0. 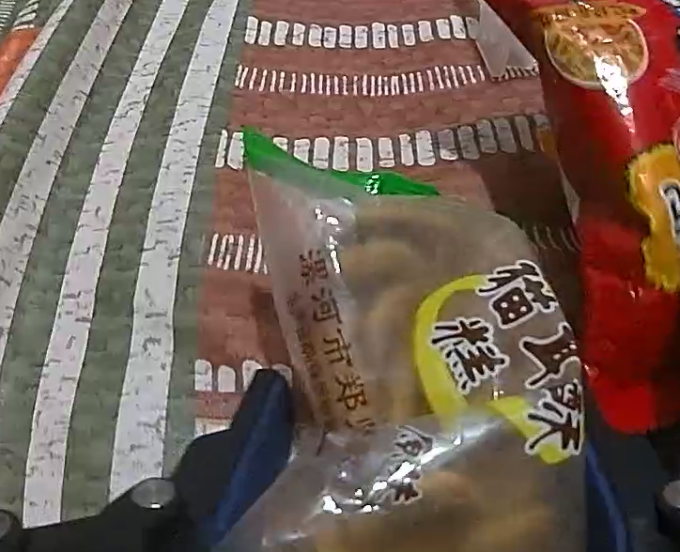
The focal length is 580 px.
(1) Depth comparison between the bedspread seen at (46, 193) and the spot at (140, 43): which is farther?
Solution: The spot at (140, 43).
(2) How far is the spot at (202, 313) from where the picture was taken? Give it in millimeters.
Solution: Around 141 millimeters.
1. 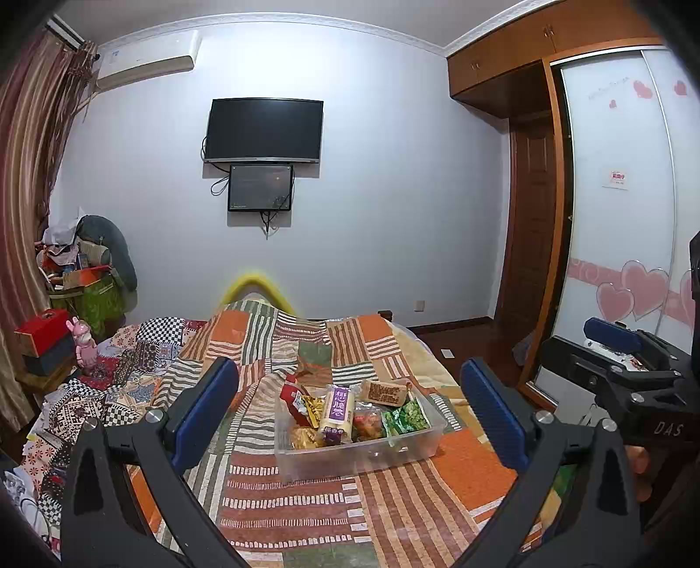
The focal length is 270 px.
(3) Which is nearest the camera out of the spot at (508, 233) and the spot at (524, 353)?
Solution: The spot at (524, 353).
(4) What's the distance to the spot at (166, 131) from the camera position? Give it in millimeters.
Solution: Around 1236 millimeters.
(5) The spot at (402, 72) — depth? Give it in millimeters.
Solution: Around 1578 millimeters.
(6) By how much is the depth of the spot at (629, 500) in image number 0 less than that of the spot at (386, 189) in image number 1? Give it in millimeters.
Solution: 1723 millimeters.
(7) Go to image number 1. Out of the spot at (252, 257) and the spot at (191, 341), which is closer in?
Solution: The spot at (191, 341).
